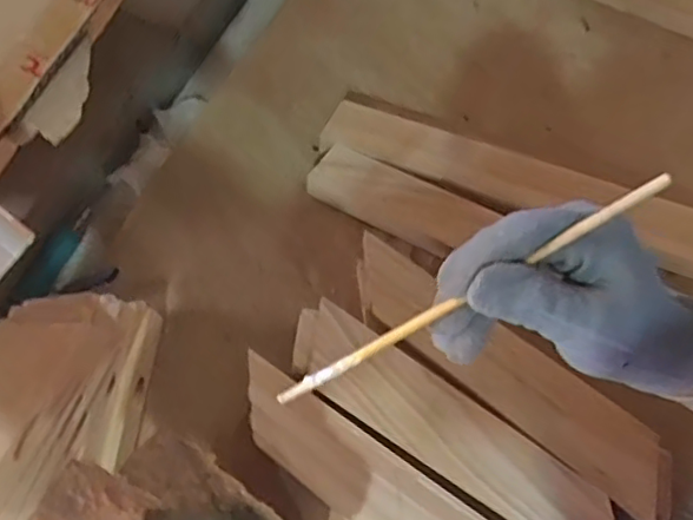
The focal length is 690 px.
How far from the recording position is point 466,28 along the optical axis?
0.73 meters

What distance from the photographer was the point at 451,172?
0.62m

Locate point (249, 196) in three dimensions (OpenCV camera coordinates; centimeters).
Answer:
(-9.0, -5.9, 63.2)

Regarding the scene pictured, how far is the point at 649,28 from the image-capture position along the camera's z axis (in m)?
0.75

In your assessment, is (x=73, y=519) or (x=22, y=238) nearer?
(x=22, y=238)

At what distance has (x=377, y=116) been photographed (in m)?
0.63

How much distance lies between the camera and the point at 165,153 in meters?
0.64

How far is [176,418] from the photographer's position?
563 mm

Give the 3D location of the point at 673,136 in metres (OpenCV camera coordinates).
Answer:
(0.345, -0.131, 0.735)

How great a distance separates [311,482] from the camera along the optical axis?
498 mm

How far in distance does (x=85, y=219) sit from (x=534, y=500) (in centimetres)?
45.3

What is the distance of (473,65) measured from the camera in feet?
2.32

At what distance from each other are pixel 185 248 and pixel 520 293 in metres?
0.41

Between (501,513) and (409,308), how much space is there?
168 mm

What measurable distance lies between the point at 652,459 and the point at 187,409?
0.36 metres

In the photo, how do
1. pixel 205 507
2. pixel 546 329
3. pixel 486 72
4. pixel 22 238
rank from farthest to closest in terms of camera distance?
pixel 486 72
pixel 205 507
pixel 22 238
pixel 546 329

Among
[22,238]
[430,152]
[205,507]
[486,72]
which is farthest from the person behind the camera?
[486,72]

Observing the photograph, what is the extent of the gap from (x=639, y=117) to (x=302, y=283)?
403 mm

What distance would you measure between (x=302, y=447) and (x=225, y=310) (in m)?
0.16

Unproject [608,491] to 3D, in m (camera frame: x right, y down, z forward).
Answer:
(0.193, 0.170, 0.510)

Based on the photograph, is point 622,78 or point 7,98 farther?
point 622,78

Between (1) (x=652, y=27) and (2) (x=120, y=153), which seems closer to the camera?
(2) (x=120, y=153)

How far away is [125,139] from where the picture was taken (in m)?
0.65
